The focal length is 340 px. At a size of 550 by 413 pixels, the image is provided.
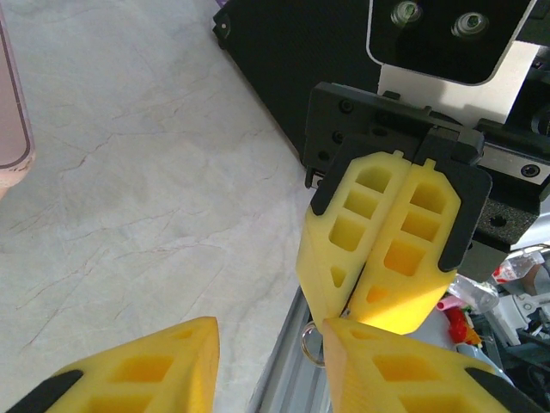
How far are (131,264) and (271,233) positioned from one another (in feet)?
0.616

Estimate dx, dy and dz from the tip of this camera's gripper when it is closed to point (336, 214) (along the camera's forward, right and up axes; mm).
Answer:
(20, 21, 33)

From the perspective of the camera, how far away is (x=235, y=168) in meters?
0.412

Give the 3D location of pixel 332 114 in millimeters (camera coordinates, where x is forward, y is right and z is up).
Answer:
(147, 27, 41)

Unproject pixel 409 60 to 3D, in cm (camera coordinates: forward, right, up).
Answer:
(11.5, 4.8, 5.0)

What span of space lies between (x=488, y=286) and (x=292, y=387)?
676 mm

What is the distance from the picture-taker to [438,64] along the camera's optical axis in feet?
0.363

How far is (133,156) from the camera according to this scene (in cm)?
30.0

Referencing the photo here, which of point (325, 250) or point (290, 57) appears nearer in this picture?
point (325, 250)

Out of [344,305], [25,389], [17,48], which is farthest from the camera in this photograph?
[17,48]

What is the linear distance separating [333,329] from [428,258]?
0.041 m

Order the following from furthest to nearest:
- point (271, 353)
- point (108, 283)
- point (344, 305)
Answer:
point (271, 353)
point (108, 283)
point (344, 305)

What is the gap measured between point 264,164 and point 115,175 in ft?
0.747

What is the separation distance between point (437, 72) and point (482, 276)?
9.7 cm

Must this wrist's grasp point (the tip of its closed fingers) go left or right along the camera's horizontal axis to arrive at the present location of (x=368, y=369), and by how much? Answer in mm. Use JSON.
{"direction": "right", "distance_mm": 18}

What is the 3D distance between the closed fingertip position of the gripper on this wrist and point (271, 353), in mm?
251

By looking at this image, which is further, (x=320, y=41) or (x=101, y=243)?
(x=320, y=41)

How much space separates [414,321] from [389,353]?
0.042 m

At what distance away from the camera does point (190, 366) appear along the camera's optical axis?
0.064 m

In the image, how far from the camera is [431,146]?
0.394ft

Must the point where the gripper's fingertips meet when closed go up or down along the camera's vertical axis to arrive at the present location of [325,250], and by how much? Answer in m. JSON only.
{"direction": "up", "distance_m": 0.021}

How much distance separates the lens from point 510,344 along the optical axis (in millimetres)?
1144

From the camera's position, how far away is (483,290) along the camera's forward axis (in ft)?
2.524

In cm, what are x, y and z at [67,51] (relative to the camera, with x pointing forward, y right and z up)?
(29.5, -17.9, 13.8)

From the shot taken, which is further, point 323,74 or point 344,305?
point 323,74

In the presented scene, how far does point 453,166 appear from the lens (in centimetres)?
11.5

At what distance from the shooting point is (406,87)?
145 millimetres
